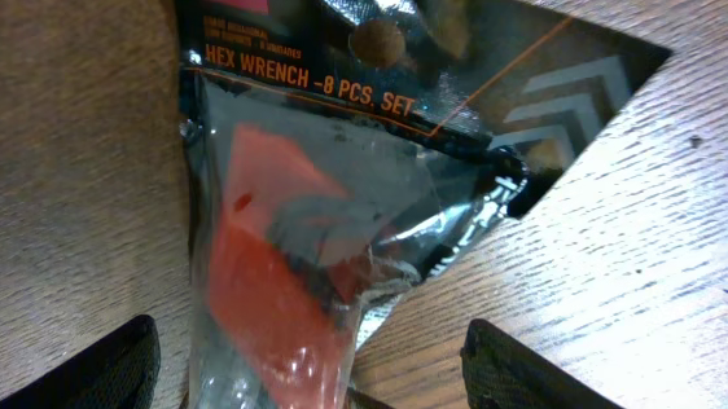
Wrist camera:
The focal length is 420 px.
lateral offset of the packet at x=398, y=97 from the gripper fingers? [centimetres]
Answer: Right by 2.0 centimeters.
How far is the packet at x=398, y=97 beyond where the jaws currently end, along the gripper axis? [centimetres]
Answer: 2.1 centimeters.
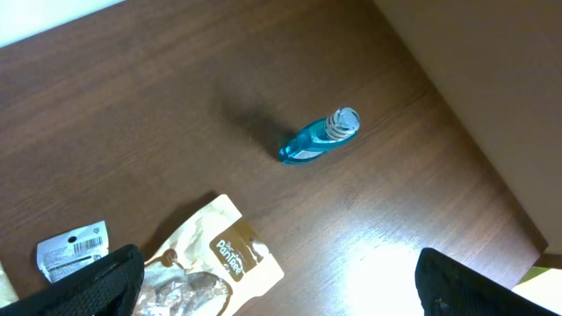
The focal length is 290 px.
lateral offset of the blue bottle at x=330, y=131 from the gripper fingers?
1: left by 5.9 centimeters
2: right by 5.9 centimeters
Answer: 2
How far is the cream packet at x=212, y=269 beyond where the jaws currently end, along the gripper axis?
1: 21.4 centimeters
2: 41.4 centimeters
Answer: 1
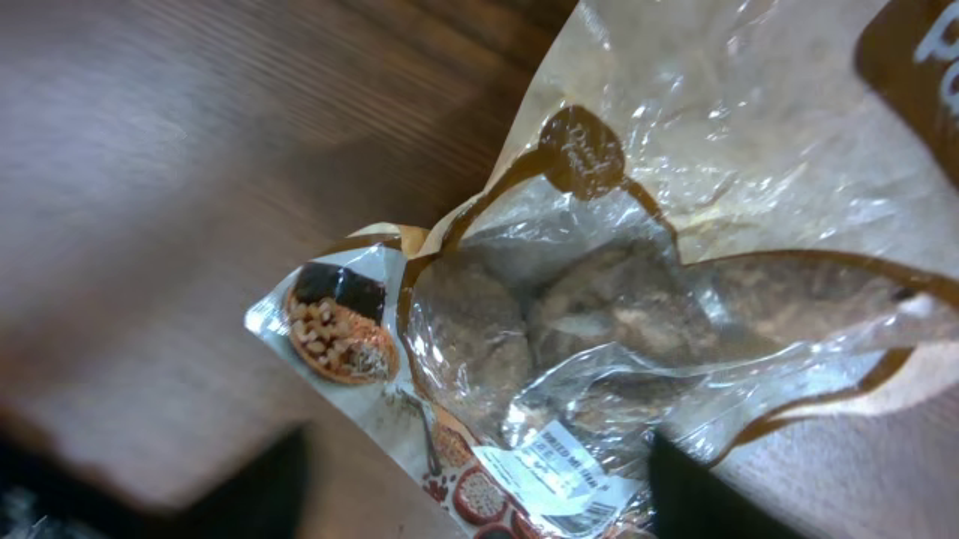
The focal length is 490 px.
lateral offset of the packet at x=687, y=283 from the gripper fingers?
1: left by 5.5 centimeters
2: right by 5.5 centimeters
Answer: 2
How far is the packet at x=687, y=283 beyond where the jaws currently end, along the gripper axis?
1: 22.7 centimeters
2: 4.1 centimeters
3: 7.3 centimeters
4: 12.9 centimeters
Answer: 2
